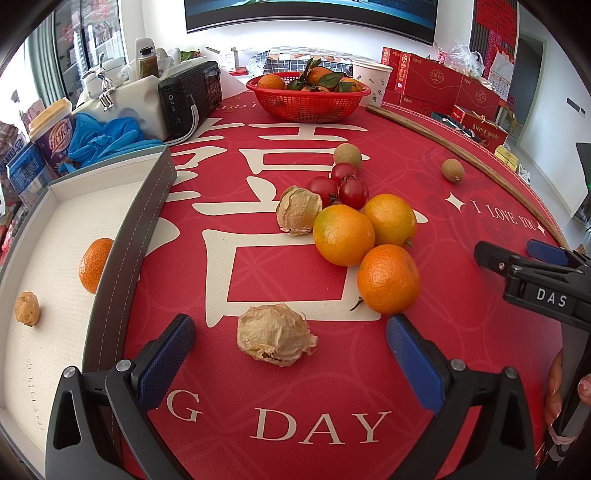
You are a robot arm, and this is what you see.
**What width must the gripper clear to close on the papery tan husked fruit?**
3.4 centimetres or so.

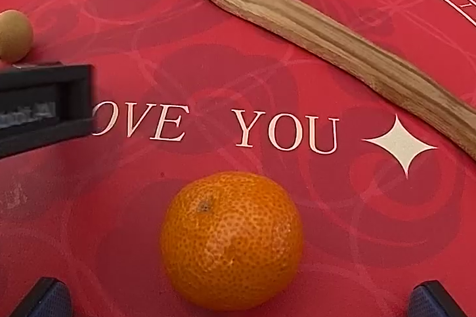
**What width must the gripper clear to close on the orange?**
3.6 centimetres or so.

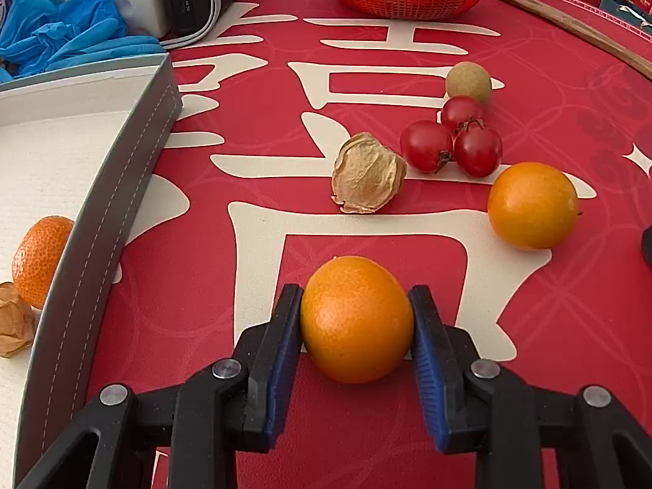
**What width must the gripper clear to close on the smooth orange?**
3.1 centimetres or so.

